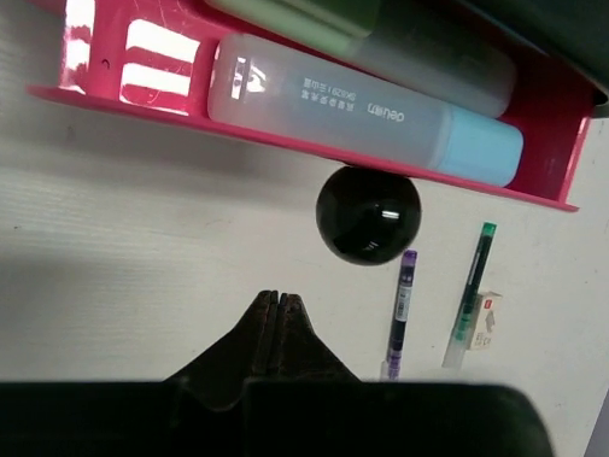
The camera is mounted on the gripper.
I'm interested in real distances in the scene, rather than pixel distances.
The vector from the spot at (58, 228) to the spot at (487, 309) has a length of 36.7 cm.
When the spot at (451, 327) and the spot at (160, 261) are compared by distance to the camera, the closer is the spot at (160, 261).
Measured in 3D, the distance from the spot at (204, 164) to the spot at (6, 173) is 9.7 cm.
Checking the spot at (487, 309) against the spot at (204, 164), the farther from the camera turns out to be the spot at (487, 309).
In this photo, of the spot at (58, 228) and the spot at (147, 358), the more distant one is the spot at (147, 358).
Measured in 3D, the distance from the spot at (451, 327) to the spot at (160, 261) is 28.8 cm.
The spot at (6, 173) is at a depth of 21.5 cm.
